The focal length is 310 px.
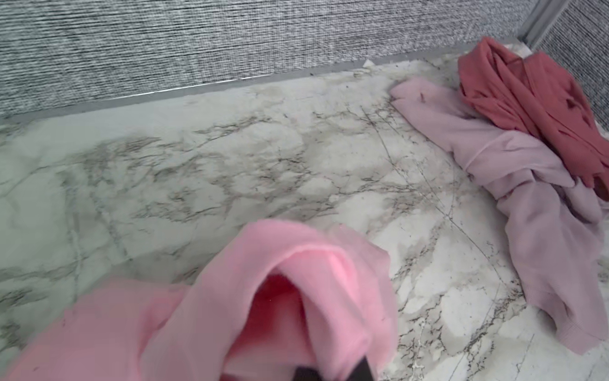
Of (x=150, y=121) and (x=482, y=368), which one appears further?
(x=150, y=121)

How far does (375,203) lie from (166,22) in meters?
0.344

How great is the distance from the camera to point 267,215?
1.196 ft

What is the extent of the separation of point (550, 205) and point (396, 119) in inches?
8.50

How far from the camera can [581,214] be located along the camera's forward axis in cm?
35.7

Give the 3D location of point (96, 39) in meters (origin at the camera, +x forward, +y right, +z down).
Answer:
(0.394, -0.255, -0.175)

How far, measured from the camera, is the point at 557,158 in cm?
34.9

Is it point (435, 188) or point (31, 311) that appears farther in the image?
point (435, 188)

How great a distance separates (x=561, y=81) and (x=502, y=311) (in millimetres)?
294

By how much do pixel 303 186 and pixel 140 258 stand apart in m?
0.187

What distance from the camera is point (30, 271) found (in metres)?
0.323

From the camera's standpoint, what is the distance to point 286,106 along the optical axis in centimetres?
44.8

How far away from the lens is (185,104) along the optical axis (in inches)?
17.14

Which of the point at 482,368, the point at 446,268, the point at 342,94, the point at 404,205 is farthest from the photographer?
the point at 342,94

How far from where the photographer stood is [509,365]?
0.302m

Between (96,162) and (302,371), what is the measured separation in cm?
39.6

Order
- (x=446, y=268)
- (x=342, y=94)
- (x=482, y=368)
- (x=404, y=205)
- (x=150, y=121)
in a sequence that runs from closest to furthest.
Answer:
(x=482, y=368), (x=446, y=268), (x=404, y=205), (x=150, y=121), (x=342, y=94)

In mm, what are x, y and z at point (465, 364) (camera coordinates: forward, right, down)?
(301, 159, 158)

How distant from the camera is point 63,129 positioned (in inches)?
15.83

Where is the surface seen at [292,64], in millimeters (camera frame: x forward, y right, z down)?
(505, -17, -195)

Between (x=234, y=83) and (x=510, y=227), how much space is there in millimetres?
401

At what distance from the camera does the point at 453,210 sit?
1.245 feet

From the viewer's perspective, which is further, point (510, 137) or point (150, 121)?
point (150, 121)
